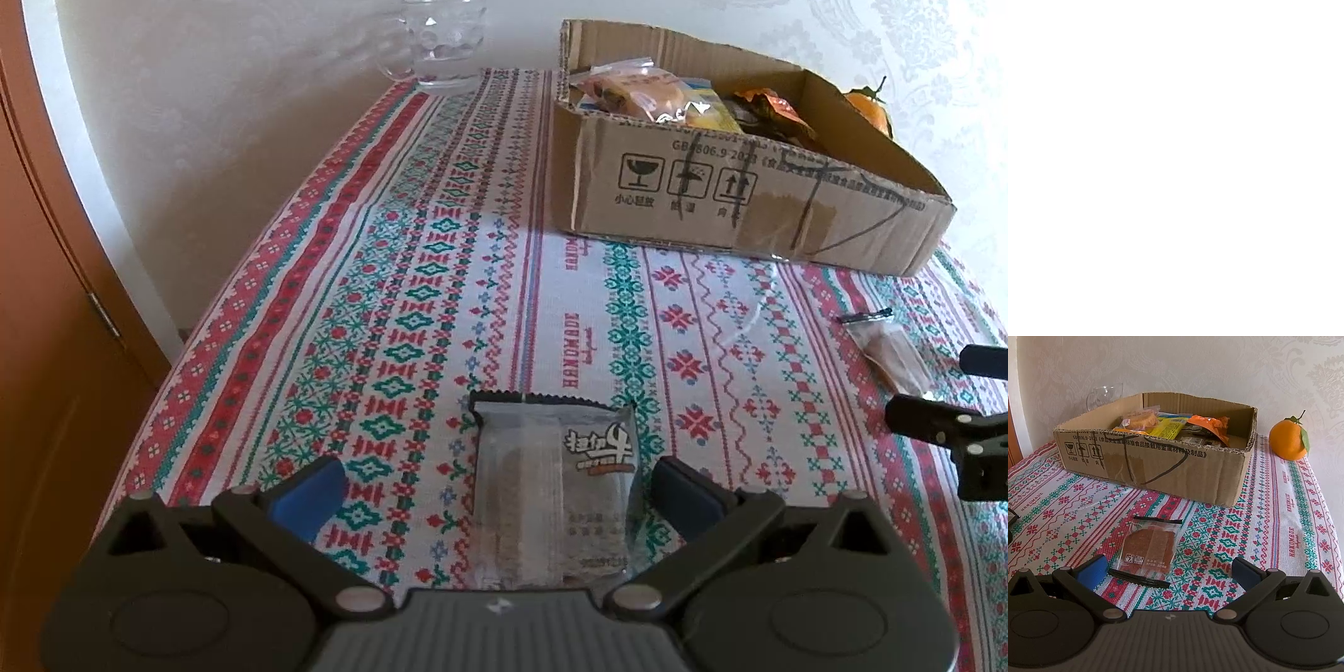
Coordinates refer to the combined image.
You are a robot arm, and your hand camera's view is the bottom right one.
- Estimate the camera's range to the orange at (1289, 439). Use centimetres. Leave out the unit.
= 29.8
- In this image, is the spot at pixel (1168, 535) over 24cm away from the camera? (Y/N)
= N.
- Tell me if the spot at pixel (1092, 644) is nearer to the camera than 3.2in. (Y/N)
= Y.
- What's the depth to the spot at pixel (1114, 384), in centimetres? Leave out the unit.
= 45.0
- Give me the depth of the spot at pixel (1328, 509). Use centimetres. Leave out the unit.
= 41.6
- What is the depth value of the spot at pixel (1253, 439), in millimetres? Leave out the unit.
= 175
